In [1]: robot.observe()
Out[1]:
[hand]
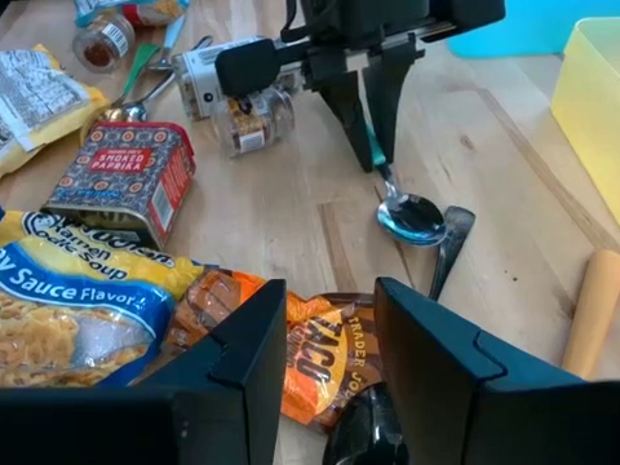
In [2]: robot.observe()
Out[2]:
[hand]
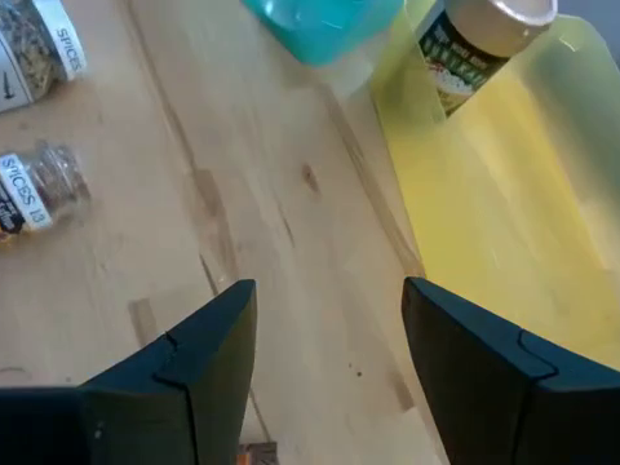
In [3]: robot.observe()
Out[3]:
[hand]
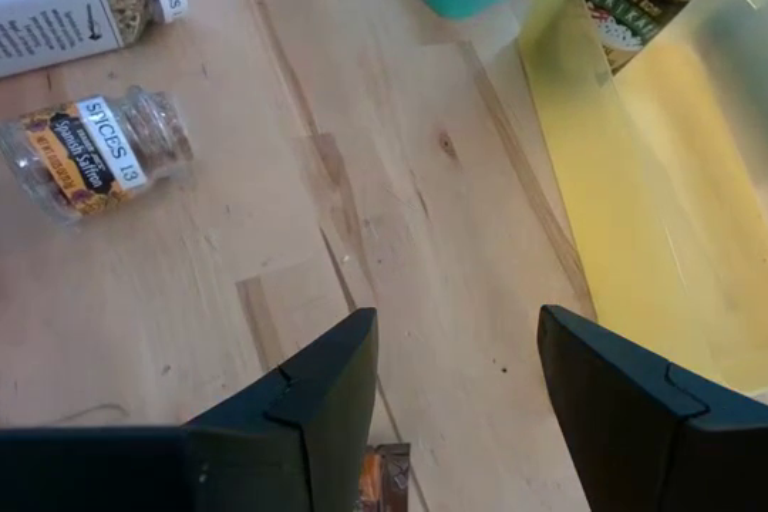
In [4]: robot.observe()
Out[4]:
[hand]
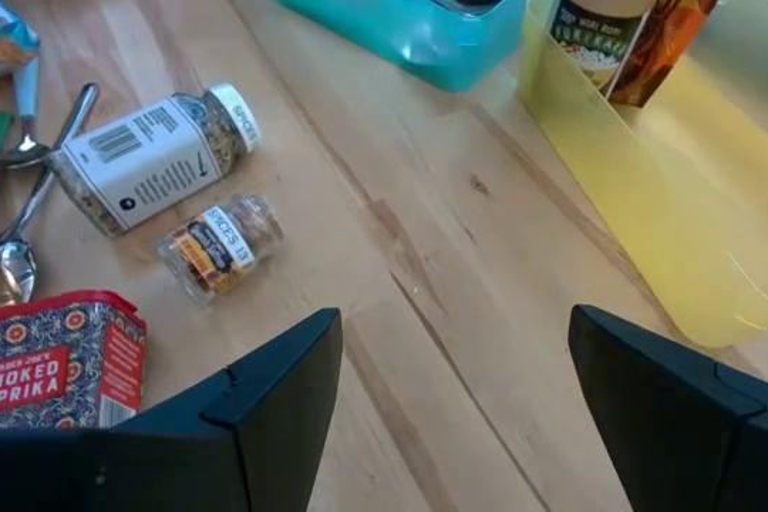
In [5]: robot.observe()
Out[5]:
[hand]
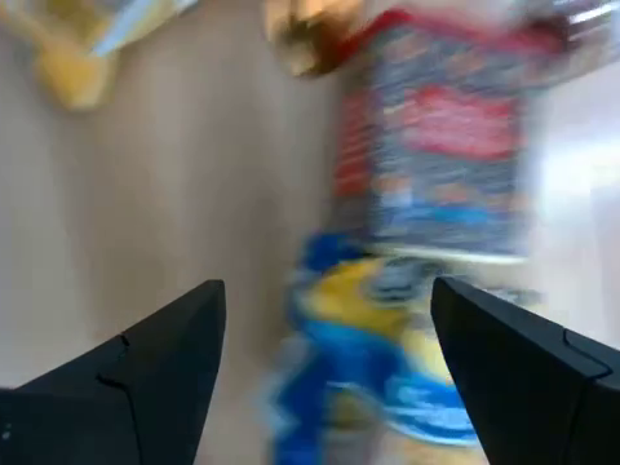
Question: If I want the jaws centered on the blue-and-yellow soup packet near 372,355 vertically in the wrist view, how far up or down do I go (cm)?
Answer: Target offset 2.7cm down.

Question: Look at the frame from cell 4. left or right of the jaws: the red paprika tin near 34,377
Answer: Left!

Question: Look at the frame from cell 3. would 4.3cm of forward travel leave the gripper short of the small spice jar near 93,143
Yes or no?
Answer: Yes

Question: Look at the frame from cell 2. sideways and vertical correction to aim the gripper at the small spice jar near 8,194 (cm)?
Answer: Move 13.6cm to the left and 0.7cm up to align with the small spice jar near 8,194.

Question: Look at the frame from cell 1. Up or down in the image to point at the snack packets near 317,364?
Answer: Should be down.

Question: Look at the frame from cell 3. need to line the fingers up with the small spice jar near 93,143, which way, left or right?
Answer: Left!

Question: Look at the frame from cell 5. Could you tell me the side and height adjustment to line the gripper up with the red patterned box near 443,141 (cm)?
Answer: 3.8cm to the right and 3.4cm up to line up with the red patterned box near 443,141.

